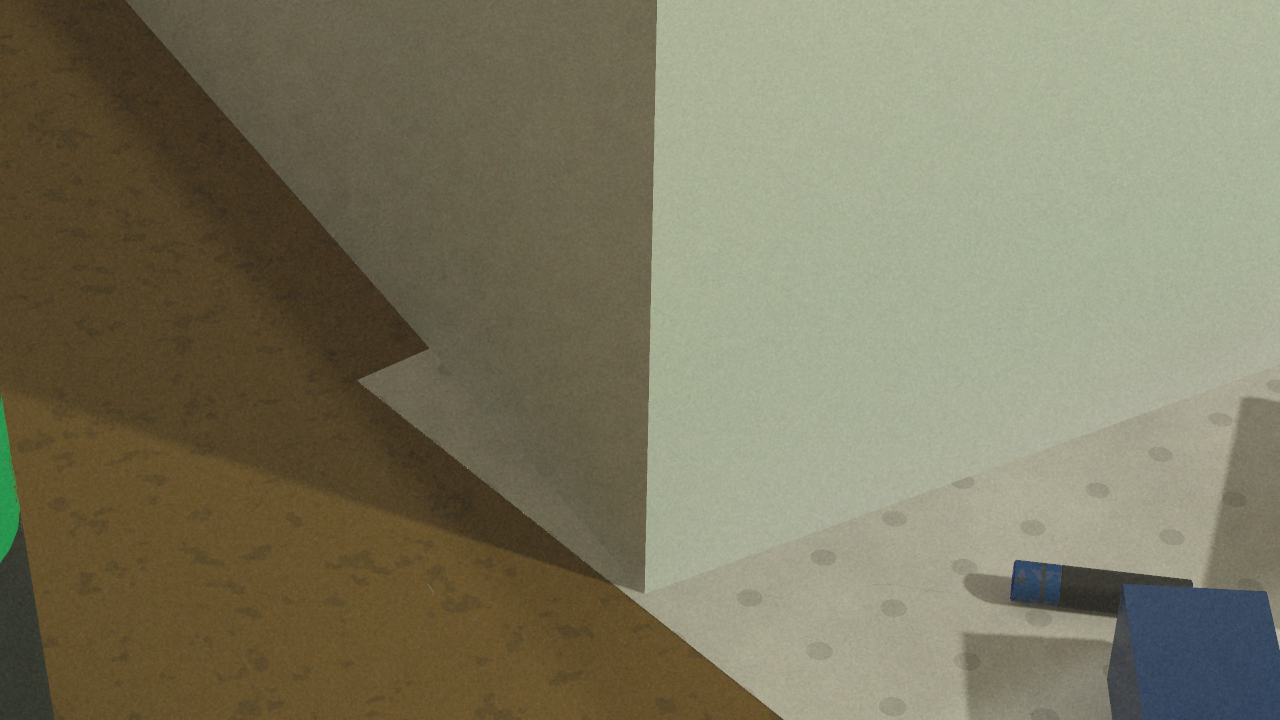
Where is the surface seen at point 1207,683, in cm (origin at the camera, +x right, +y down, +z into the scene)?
(12.7, 7.2, 54.9)

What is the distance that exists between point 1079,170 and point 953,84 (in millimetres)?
56

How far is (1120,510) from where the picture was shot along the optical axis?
25.53 inches

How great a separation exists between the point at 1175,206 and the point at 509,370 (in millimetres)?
181

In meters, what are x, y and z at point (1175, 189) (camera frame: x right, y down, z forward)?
(0.140, -0.045, 0.642)

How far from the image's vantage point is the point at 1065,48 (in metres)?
0.59

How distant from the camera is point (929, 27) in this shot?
0.57 meters

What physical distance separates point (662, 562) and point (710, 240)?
0.09m

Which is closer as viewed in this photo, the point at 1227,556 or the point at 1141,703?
the point at 1141,703

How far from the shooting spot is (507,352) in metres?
0.65

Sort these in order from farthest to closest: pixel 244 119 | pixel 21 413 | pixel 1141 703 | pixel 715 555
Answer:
1. pixel 244 119
2. pixel 21 413
3. pixel 715 555
4. pixel 1141 703

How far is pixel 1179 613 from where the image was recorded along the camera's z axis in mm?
569

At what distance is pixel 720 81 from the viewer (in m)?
0.54

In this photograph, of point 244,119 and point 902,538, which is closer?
point 902,538

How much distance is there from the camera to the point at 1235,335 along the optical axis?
687 mm

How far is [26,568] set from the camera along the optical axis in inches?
20.72

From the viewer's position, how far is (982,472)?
0.66 meters

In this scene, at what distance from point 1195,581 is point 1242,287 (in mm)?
96

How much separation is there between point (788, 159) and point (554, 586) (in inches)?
5.08

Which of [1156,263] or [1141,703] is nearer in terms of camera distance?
[1141,703]

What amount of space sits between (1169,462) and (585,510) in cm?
16.1

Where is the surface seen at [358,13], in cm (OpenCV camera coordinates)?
(-7.8, -9.6, 68.1)

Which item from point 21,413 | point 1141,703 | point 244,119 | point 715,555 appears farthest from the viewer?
point 244,119
